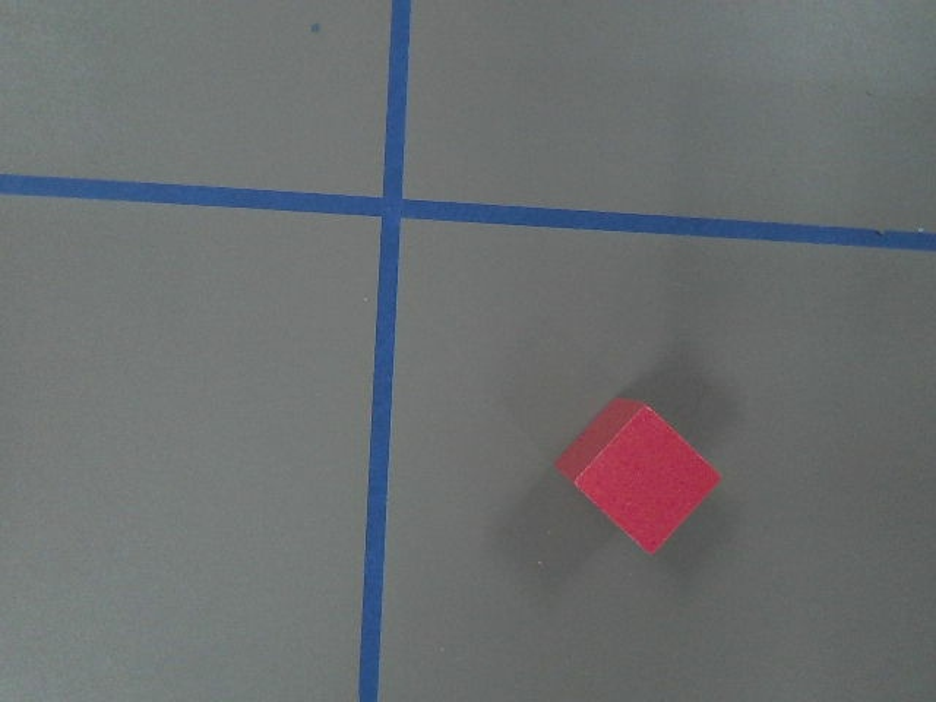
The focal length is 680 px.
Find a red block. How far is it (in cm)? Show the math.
Pixel: (629, 461)
Edges: (589, 425), (687, 515)
Size in the image = sqrt((687 - 589)^2 + (515 - 425)^2) = 133 px
Real size ≈ 6.5 cm
Depth = focal length * real size / size in the image = 680 * 6.5 / 133 = 33.2 cm
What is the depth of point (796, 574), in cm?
36.7
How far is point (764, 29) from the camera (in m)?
0.367
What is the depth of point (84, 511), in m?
0.341
